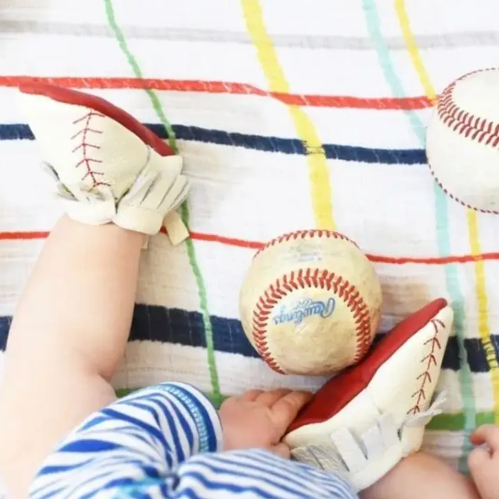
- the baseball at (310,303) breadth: 7 centimeters.
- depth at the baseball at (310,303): 61 centimeters.
